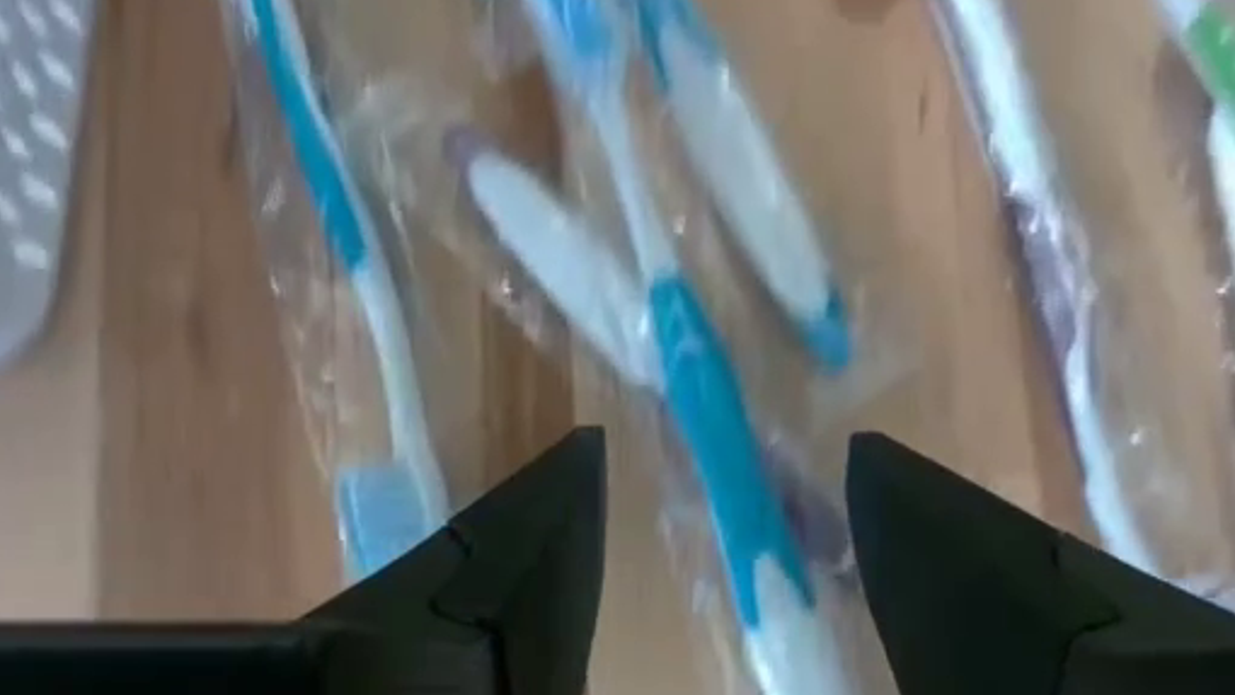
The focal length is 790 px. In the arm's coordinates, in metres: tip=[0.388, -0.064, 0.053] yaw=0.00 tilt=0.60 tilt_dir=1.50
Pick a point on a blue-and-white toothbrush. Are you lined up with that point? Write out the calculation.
Blue-and-white toothbrush: pixel (691, 395)
Going straight down, the gripper lands at: (710, 493)
Offset right in the image ≈ -0.003 m
Offset up in the image ≈ 0.016 m
Image right, in the arm's axes = (cos(yaw), sin(yaw)) = (cos(0.00), sin(0.00)) = (1.000, 0.000)
Image up, in the arm's axes = (-sin(yaw), cos(yaw)) = (0.000, 1.000)
Move = offset right * image right + offset up * image up = -0.003 * (1.000, 0.000) + 0.016 * (0.000, 1.000) = (-0.003, 0.016) m
New position = tip + move = (0.388, -0.064) + (-0.003, 0.016) = (0.385, -0.048) m
Length of the move = sqrt((-0.003)^2 + 0.016^2) = 0.016 m
Lined up (within 0.02 m)? 0.016 < 0.02, so yes
